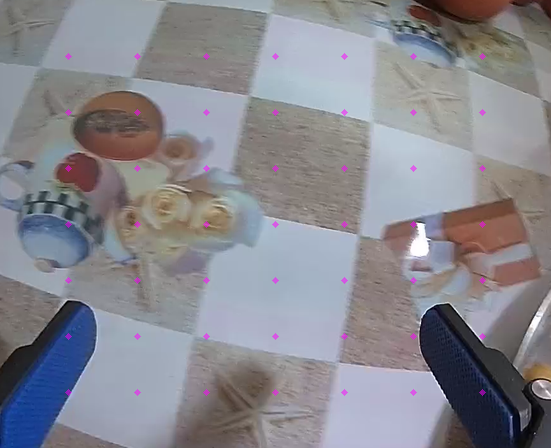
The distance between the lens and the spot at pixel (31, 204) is 17.4 centimetres.
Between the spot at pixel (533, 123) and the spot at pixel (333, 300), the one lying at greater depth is the spot at pixel (533, 123).
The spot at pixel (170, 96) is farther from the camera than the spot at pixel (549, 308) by 4.1 centimetres.
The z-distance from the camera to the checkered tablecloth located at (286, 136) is 19.5 centimetres.
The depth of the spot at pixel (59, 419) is 14.9 centimetres.
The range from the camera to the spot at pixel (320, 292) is 17.9 centimetres.
